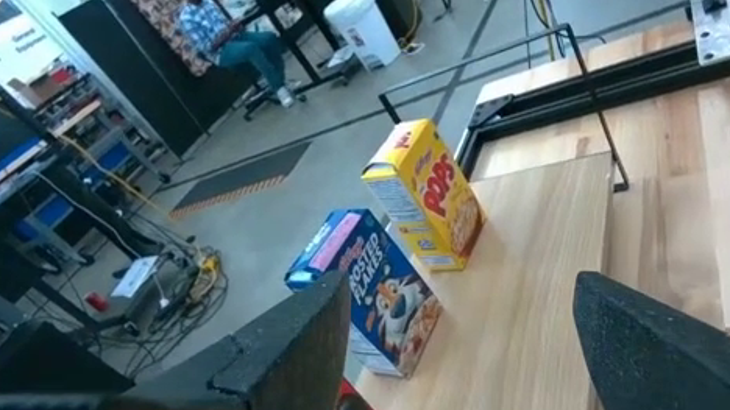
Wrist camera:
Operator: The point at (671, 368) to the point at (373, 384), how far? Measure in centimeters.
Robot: 36.8 centimeters
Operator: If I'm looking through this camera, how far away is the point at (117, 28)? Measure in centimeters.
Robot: 495.5 centimeters
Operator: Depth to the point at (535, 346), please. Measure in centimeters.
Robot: 34.8 centimeters
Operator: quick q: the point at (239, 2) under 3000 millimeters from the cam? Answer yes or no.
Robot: no
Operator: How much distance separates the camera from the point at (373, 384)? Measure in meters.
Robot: 0.413 meters
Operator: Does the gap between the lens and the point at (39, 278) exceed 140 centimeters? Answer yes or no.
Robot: yes
